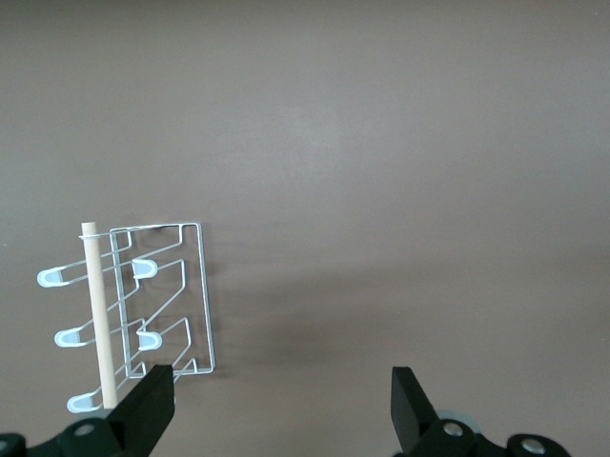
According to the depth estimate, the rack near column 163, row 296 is 54 centimetres from the camera.
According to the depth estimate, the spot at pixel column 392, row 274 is 54 centimetres from the camera.
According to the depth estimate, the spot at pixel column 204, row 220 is 53 centimetres from the camera.
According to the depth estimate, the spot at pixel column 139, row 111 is 51 centimetres from the camera.
